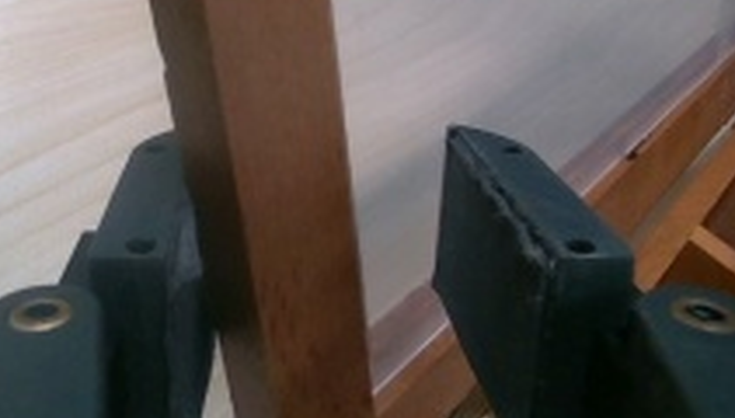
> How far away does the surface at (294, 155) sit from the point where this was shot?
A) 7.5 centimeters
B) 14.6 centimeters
A
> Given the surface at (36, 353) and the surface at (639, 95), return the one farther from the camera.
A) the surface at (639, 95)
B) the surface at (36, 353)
A
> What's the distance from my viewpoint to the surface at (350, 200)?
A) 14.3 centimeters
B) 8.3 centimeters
B
